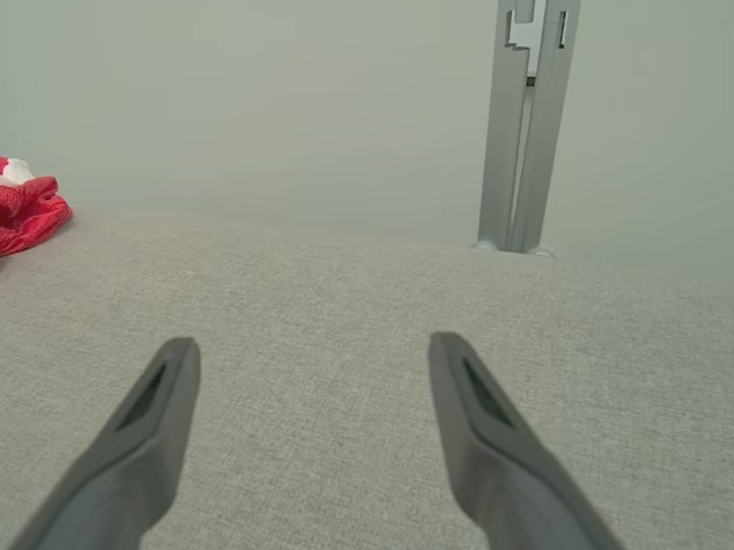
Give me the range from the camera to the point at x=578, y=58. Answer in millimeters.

628 millimeters

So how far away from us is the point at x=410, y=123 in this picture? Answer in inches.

28.0 inches

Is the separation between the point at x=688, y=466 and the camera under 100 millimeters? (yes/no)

no

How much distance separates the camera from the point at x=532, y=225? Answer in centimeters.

72.3 centimeters

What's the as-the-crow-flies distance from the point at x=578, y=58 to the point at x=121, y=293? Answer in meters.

0.513 meters

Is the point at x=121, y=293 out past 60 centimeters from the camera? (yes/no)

no

